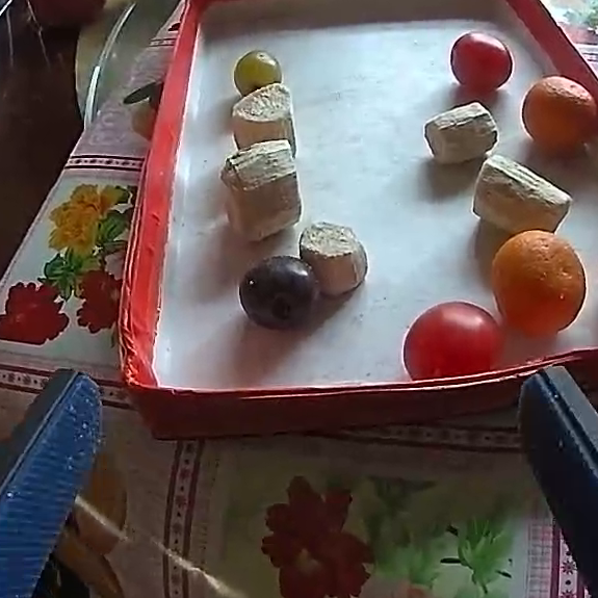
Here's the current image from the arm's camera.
Q1. I'm trying to figure out the layout here. Is the red-rimmed tray near (149, 251) on the left or the right of the tomato near (452, 341) in the photo?
1) left
2) right
A1. 1) left

Q2. In terms of width, is the dark plum larger than 1 centimeter?
1) No
2) Yes
A2. 2) Yes

Q3. The tomato near (452, 341) won't move. To reach it, does the small yellow-green fruit near (258, 66) go up or down in the image?
1) down
2) up
A3. 1) down

Q4. The dark plum is the target. Does the small yellow-green fruit near (258, 66) need to go farther from the camera or closer to it to reach it? Pick one.
1) farther
2) closer
A4. 2) closer

Q5. The small yellow-green fruit near (258, 66) is the destination. Which way should the tomato near (452, 341) be pushed: left or right?
1) right
2) left
A5. 2) left

